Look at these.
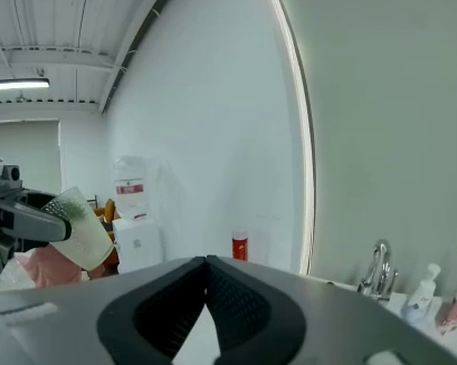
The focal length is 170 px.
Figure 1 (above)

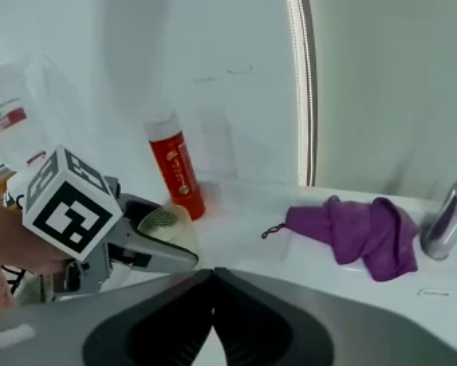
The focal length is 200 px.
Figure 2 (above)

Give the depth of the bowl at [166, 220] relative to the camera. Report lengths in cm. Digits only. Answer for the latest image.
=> 28.7
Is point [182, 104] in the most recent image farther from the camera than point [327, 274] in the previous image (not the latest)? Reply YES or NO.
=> NO
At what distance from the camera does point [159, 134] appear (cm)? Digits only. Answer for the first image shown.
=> 119.1
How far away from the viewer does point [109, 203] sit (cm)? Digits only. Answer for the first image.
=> 255.7
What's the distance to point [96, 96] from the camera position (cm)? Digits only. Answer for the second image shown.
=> 50.0
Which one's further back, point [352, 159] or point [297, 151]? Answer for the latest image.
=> point [352, 159]
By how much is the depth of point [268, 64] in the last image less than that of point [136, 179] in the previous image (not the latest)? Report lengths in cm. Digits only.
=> 83.6
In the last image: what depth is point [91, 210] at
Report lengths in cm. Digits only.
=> 15.0
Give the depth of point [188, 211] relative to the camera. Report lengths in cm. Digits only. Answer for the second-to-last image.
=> 100.4
